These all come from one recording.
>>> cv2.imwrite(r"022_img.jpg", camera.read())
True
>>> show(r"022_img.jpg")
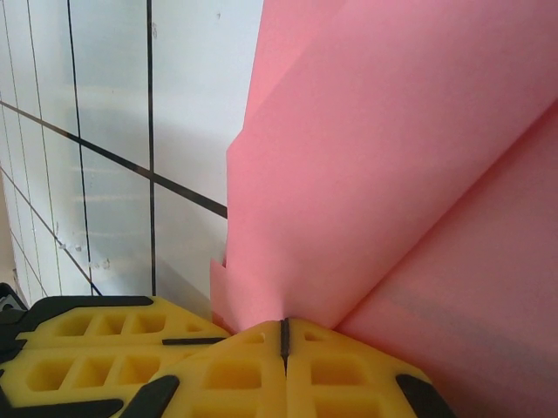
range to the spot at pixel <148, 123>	14.0 cm
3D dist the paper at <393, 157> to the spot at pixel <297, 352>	4.4 cm
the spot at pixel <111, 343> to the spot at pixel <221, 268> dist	4.0 cm
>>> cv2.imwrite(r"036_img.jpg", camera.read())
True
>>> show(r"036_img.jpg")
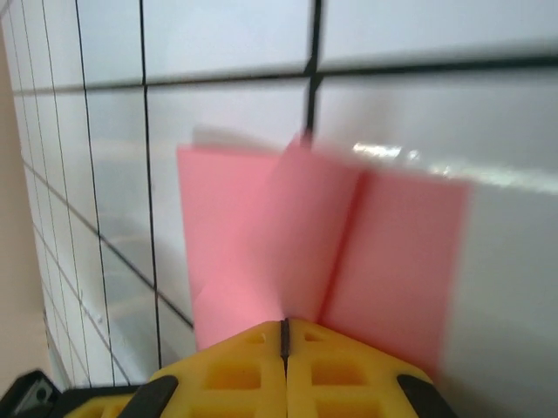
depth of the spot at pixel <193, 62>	11.7 cm
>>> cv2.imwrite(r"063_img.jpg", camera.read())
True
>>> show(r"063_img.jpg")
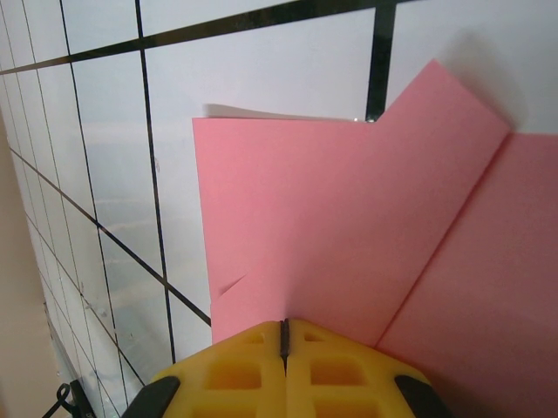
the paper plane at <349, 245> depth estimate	7.4 cm
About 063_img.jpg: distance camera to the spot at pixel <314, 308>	8.6 cm
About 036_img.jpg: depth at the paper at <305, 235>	8.5 cm
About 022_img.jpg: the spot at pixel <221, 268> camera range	11.6 cm
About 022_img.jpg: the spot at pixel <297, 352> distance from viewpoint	7.1 cm
